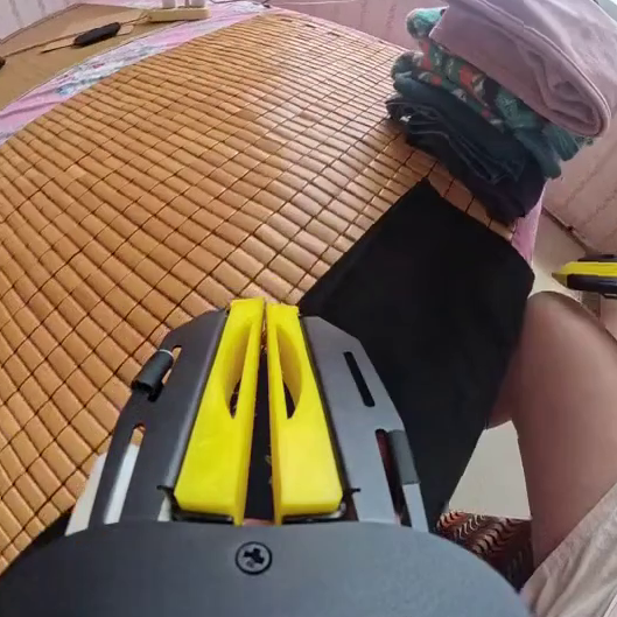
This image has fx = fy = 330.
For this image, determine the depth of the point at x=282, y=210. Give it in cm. 41.7 centimeters
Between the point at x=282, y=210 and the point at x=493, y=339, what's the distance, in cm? 31.6 centimeters
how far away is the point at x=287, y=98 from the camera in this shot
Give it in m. 0.547 meters
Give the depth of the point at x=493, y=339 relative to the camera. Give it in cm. 37.7 centimeters
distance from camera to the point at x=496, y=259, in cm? 43.4 centimeters
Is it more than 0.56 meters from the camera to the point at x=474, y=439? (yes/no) no
